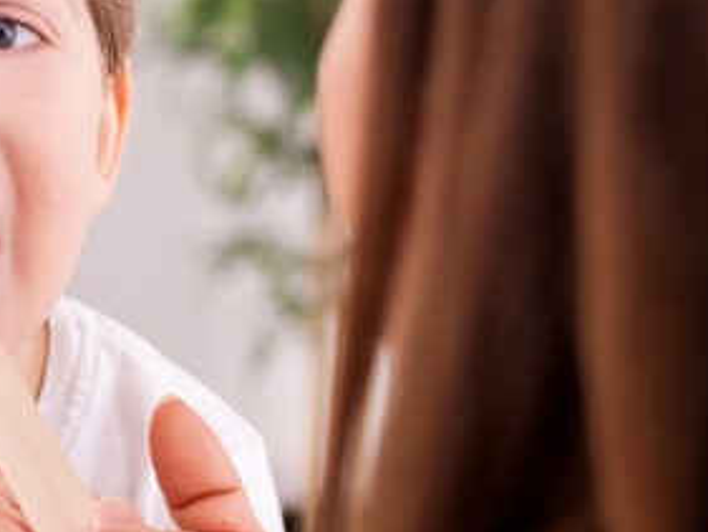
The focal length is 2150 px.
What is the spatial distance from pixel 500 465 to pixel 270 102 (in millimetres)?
2093

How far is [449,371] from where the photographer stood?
0.57 m

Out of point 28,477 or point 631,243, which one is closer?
point 631,243

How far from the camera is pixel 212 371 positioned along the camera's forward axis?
2.81 meters

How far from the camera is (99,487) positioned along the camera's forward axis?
101cm

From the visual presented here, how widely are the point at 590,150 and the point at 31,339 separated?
20.5 inches

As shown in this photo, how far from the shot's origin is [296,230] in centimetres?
265

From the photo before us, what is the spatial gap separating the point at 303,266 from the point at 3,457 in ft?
5.48

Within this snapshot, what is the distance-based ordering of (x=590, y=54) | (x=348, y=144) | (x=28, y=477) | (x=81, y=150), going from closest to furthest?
(x=590, y=54), (x=348, y=144), (x=28, y=477), (x=81, y=150)

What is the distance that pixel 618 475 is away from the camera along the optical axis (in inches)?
21.6

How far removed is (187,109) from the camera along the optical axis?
8.61 feet

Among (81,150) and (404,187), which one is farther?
(81,150)

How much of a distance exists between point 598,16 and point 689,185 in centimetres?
5

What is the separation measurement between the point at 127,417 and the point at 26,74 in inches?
7.6

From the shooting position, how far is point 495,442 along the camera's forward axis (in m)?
0.60

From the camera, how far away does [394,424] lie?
599 millimetres

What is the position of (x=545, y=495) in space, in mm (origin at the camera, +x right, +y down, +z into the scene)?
(53, 64, 612)

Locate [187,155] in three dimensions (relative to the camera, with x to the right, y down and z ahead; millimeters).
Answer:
(-209, -140, 2698)

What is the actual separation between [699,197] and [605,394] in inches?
2.1

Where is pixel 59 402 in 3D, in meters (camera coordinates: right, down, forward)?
(-0.14, 0.06, 1.01)

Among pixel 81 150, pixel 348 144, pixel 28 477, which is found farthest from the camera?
pixel 81 150

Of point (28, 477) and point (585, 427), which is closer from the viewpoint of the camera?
point (585, 427)

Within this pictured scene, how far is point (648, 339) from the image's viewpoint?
0.55 meters
